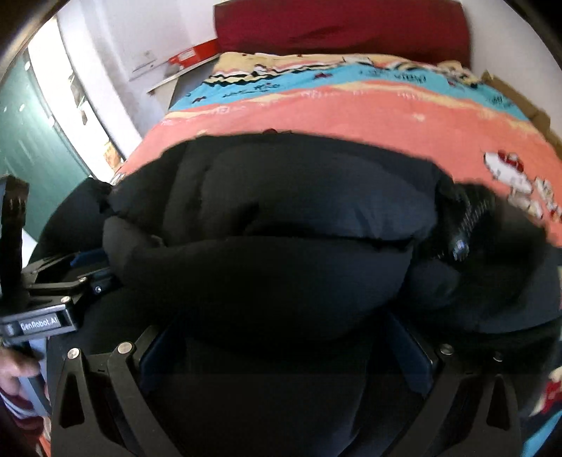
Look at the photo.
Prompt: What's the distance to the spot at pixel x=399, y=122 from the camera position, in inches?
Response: ~14.3 inches

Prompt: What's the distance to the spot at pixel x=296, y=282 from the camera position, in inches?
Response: ~3.2 inches

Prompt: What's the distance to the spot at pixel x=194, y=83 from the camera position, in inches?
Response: ~35.6 inches

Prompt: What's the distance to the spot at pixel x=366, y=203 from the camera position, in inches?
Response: ~3.1 inches

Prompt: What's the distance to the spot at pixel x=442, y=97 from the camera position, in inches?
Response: ~16.6 inches

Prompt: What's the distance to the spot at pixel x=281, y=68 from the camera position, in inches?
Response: ~29.7 inches

